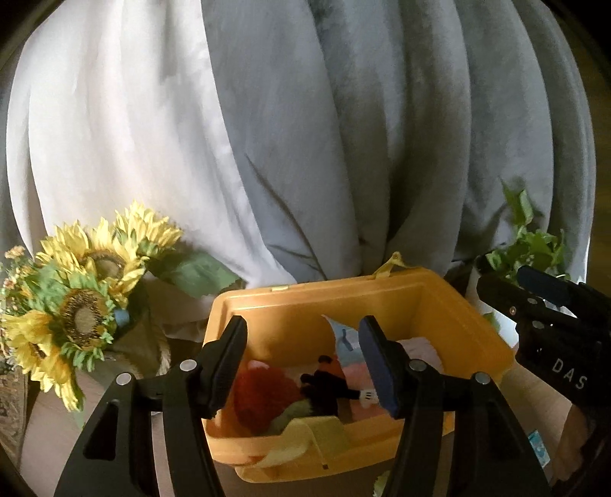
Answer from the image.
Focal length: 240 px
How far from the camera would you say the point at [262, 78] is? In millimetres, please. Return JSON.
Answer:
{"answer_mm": 203}
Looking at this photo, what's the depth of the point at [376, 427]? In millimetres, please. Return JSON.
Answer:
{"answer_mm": 120}
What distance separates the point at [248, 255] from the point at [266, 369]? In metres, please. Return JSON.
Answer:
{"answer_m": 0.163}
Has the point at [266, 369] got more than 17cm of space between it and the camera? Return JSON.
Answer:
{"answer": true}
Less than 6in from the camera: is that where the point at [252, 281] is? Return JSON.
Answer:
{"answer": false}
